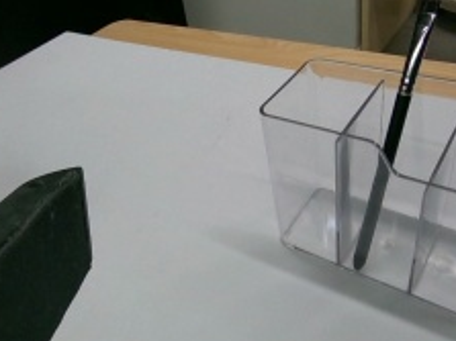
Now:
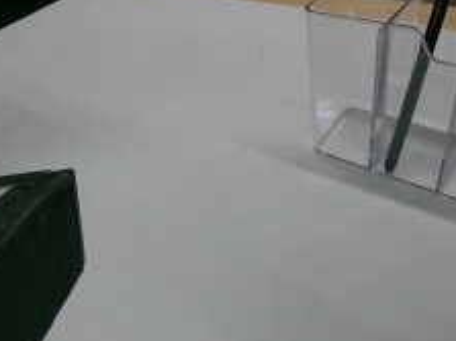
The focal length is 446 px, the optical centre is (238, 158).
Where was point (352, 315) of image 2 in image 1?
out of view
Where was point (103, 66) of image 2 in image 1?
[64, 135]
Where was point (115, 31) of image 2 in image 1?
[79, 94]
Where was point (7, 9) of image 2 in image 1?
out of view
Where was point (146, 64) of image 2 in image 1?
[109, 133]
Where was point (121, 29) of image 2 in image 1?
[85, 91]
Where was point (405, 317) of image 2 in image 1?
out of view
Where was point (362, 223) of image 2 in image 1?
[331, 333]
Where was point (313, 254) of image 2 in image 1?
out of view
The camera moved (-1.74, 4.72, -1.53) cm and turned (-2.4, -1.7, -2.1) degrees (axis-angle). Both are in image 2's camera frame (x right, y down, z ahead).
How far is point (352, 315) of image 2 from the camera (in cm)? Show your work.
Match in image 1: out of view, so can't triangulate
Estimated depth ≈ 21.0 cm
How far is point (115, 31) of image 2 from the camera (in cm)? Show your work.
Match in image 1: (79, 94)
Lens distortion: small
Without the rotation = (79, 94) rotated by (2.4, 1.7, 2.1) degrees = (95, 70)
Disparity in y = 70 − 31 = 39 px
Pixels from centre = 70 − 158 = -88 px
Depth = (focal length × move down − pixels from centre × move ahead) / disparity = (446 × 4.72 − (-88) × (-1.53)) / 39 = (2105.12 − 134.64) / 39 = 1970.48 / 39 = 50.5 cm
